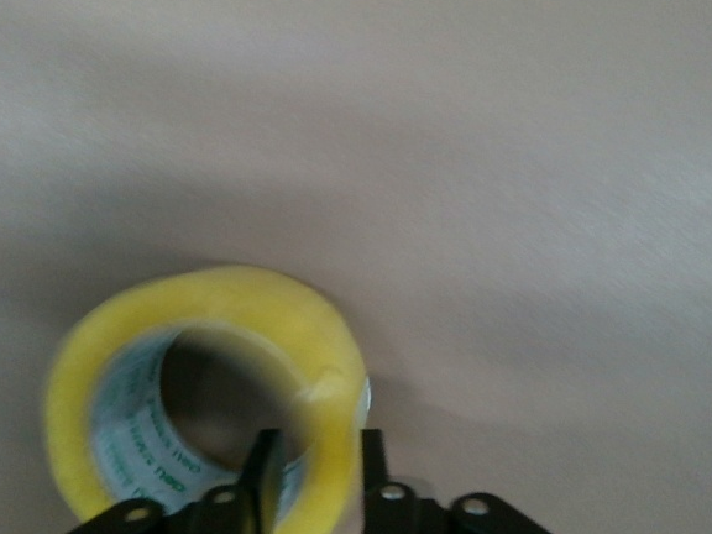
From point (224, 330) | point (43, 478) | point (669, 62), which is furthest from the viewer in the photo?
point (43, 478)

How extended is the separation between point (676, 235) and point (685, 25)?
0.258 ft

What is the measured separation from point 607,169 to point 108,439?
0.692 feet

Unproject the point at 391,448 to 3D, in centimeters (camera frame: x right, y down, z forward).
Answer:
(1.5, 7.8, 20.3)

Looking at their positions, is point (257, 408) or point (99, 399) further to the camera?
point (257, 408)

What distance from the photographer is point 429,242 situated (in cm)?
19.4

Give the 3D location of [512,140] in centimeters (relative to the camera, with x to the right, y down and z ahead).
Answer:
(6.2, -5.0, 19.0)

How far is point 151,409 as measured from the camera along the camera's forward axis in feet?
0.630

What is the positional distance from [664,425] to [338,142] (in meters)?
0.177

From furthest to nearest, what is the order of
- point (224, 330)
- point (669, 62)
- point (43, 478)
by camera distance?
point (43, 478), point (669, 62), point (224, 330)

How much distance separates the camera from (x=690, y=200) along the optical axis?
18.6 cm

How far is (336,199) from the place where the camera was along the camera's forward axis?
7.69 inches

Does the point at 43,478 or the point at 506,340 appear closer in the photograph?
the point at 506,340

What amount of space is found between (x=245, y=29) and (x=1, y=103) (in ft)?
0.360

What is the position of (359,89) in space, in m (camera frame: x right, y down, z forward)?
(0.001, -0.070, 0.191)

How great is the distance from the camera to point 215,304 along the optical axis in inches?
5.75

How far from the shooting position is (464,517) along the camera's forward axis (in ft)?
0.343

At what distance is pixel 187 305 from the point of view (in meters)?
0.146

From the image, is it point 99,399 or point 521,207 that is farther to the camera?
point 521,207

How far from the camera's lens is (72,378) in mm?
150

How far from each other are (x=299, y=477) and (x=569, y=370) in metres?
0.117

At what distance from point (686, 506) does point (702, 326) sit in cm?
7.6

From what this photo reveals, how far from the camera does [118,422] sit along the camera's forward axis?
0.558ft
